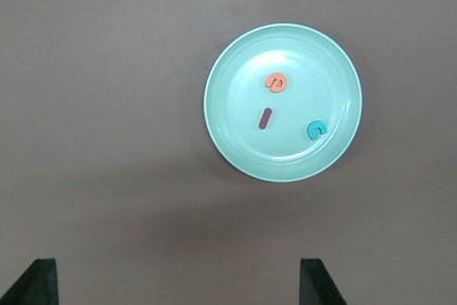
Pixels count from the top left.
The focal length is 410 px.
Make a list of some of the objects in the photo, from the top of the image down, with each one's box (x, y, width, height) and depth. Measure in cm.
- blue plate: [204, 23, 158, 159], 53.0 cm
- orange letter: [265, 72, 22, 20], 52.3 cm

